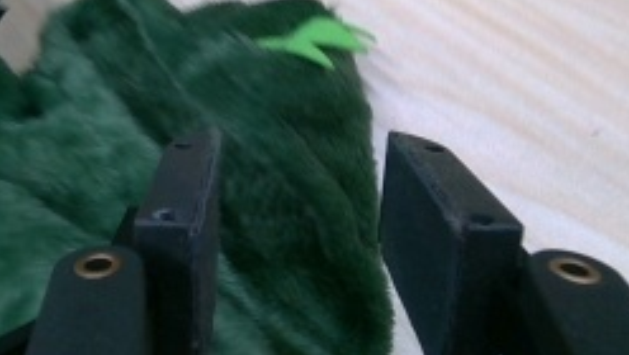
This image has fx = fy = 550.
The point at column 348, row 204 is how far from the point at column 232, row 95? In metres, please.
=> 0.040 metres
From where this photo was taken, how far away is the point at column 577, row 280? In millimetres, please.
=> 70 millimetres
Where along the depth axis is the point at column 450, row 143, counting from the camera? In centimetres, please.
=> 18.2 centimetres
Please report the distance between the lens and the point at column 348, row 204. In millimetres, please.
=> 141 millimetres
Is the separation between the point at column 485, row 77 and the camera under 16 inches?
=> yep
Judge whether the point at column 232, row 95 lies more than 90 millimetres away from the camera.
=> yep
